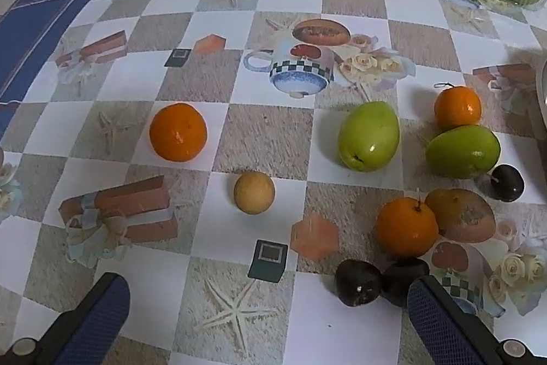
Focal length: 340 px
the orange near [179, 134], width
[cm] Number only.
3.9

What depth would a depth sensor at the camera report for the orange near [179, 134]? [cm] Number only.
21.2

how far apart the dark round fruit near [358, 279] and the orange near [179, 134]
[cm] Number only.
14.0

